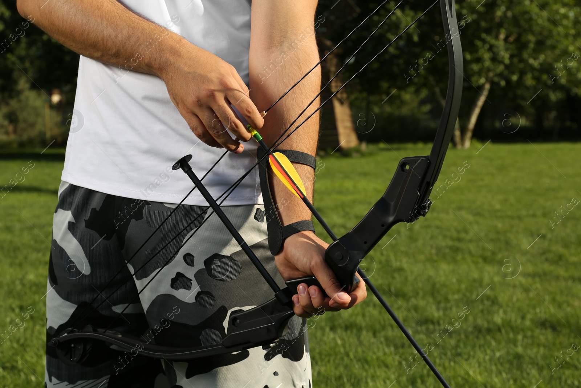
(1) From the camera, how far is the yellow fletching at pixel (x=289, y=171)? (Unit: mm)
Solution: Around 1016 mm.
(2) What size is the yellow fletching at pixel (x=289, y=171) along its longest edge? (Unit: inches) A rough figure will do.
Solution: 3 in or so.
